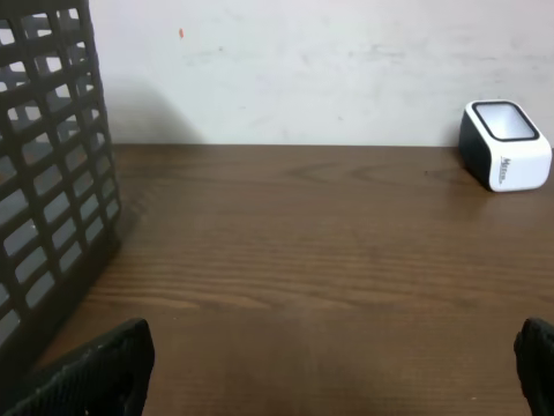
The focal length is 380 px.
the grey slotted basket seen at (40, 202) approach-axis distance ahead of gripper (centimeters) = 16
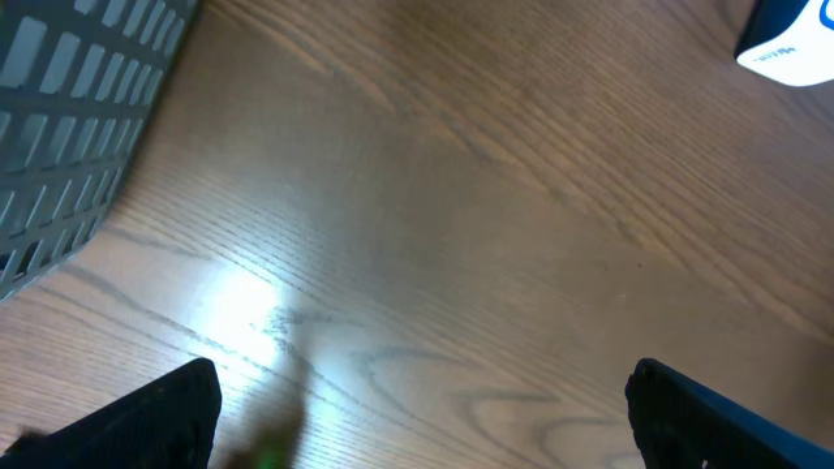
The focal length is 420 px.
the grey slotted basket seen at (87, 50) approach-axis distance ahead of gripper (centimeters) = 14
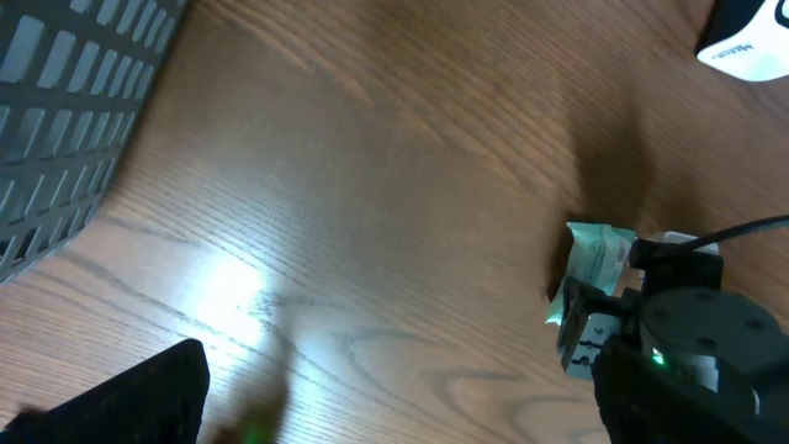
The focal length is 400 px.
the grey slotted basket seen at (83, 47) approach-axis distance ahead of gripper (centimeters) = 14
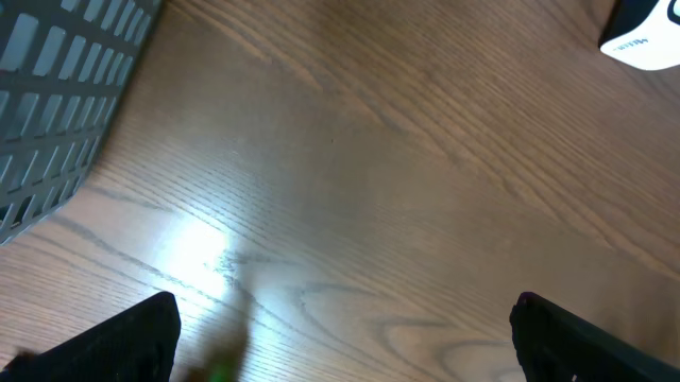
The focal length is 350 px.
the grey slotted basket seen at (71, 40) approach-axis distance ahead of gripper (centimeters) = 14
